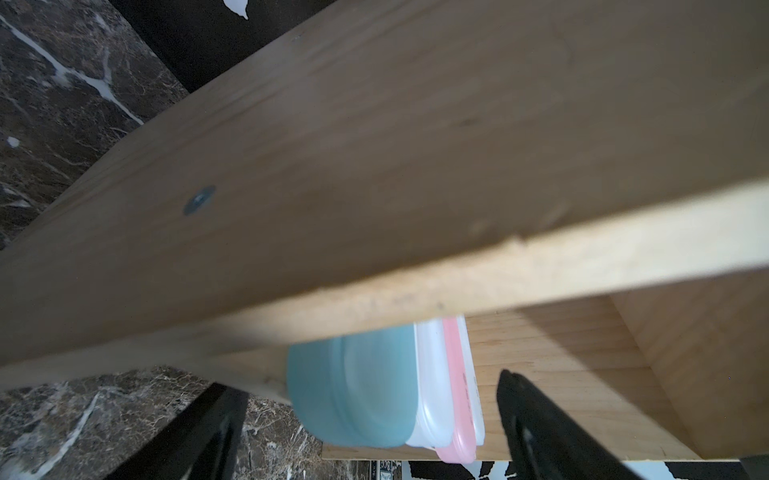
Operator: Which way, and how far, should the hand shift sideways to be centered on the pink case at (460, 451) (inches)?
Robot: right 2.3 inches
Operator: need the TCP aimed at the pink case, camera frame up or down?
Robot: down
Operator: Robot, how far forward along the tool axis is the pink case from your fingertips (inches)?
Robot: 1.6 inches
